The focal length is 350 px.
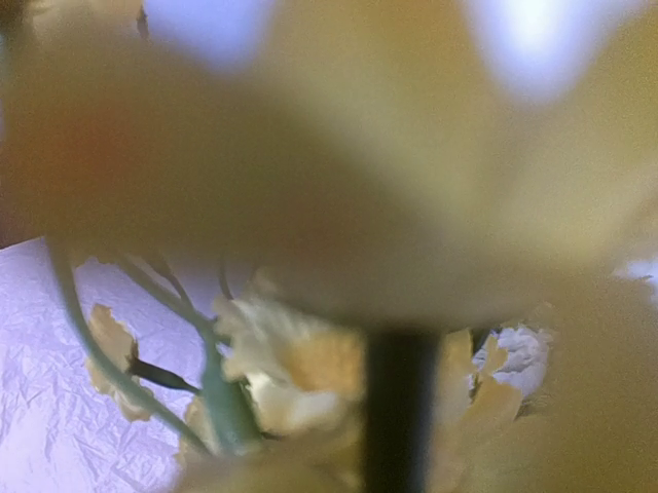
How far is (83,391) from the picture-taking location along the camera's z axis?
1.089ft

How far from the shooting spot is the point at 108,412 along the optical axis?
32.9 centimetres

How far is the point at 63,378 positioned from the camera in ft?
1.078

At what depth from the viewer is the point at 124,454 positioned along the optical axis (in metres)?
0.301

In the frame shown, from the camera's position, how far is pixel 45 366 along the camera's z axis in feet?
1.070
